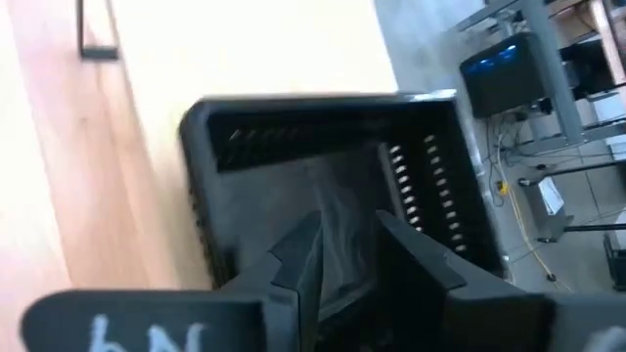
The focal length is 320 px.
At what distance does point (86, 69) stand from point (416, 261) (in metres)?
0.309

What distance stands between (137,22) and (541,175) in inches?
99.11

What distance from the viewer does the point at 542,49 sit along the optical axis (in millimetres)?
1532

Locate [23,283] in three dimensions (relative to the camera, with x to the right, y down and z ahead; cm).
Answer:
(-19.8, 7.3, 21.6)

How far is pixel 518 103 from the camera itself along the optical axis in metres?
1.636

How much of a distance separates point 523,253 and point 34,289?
7.044ft

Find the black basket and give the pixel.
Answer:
(323, 167)

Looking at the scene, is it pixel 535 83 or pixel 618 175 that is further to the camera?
pixel 618 175

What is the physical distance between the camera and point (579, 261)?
2.246m

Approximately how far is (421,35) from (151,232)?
69.40 inches

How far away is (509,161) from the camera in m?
1.932

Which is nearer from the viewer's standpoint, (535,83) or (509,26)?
(535,83)

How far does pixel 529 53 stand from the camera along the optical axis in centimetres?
155.1

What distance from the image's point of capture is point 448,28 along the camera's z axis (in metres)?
1.871

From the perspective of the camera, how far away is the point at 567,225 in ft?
6.839

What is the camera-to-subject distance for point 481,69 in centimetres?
173.1

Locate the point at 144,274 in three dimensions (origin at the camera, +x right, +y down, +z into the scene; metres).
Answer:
(-0.139, 0.081, 0.260)

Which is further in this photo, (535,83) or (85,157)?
(535,83)
